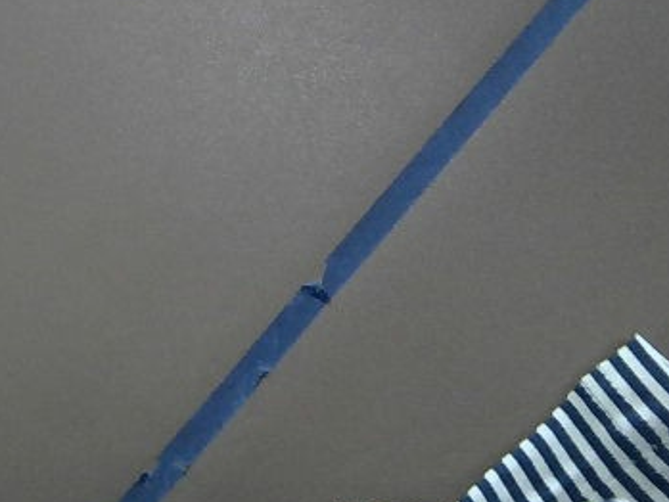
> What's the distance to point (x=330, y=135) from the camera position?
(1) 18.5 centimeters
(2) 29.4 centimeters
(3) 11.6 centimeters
(2) 29.4 centimeters
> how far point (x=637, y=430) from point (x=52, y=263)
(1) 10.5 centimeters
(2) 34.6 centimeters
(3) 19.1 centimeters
(3) 19.1 centimeters
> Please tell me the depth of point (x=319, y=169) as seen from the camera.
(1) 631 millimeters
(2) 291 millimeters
(2) 291 millimeters
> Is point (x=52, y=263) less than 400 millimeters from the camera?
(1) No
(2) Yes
(2) Yes
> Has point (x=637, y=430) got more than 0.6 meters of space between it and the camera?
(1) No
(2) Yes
(1) No
